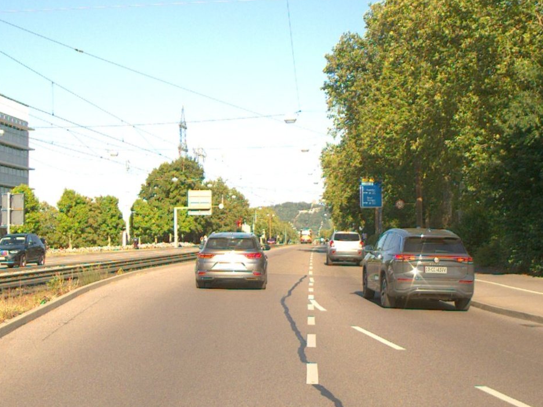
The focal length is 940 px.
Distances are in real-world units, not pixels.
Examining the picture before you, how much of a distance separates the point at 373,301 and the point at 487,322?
461 cm

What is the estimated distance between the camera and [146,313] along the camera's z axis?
16715 millimetres

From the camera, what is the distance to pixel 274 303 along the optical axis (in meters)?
19.8

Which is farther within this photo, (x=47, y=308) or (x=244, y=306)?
(x=244, y=306)

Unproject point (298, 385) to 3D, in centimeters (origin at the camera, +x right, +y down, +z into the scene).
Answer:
(26, 171, 921)

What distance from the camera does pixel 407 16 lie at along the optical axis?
115 ft

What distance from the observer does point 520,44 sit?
1340 inches

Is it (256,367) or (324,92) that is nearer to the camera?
(256,367)

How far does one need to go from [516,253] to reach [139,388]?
88.5 ft

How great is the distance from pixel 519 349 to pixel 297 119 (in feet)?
133

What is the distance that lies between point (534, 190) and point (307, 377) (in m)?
24.9

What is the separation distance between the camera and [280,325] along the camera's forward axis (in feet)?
50.0

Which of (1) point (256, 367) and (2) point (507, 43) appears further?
(2) point (507, 43)

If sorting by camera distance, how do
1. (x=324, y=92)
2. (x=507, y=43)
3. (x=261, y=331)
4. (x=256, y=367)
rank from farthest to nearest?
(x=324, y=92), (x=507, y=43), (x=261, y=331), (x=256, y=367)

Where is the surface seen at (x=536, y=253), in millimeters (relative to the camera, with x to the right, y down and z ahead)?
(9190, 1653, 32896)

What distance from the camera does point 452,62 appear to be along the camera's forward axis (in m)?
34.2

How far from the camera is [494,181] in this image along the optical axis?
35.7 meters

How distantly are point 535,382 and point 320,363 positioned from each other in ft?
7.82

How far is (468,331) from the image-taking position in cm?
1497

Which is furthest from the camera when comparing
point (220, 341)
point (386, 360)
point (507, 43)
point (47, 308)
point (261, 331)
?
point (507, 43)

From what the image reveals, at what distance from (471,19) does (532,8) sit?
3.53 metres

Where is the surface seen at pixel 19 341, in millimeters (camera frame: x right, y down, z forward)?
(-3344, 1746, 12245)

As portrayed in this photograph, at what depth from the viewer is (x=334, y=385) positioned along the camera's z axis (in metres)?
9.31
